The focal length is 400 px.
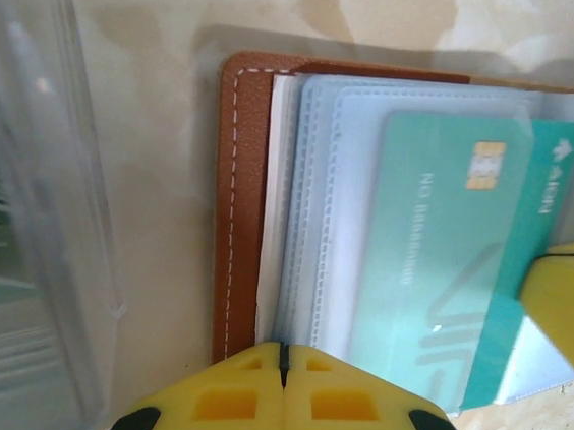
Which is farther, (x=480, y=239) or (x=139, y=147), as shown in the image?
(x=480, y=239)

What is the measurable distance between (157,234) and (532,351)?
115 millimetres

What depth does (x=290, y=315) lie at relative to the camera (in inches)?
3.48

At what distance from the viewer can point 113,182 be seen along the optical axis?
71 millimetres

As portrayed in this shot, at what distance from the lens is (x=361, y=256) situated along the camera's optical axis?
87mm

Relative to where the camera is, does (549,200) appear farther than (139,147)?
Yes

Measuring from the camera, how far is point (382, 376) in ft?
0.34

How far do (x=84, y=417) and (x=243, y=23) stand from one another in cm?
8.6

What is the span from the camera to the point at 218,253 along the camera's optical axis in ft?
0.27

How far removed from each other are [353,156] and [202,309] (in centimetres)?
4.6

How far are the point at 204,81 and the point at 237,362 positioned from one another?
54mm

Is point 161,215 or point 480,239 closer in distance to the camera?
point 161,215

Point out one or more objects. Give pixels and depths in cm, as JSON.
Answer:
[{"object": "card holder", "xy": [239, 206], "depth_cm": 7.9}]

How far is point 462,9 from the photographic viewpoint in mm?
92

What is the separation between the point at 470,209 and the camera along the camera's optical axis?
93 millimetres

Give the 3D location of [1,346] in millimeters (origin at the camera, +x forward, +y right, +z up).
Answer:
(71, -52, -24)

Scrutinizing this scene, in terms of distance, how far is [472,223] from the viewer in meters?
0.09

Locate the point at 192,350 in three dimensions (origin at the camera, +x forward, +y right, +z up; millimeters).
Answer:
(89, -21, -30)
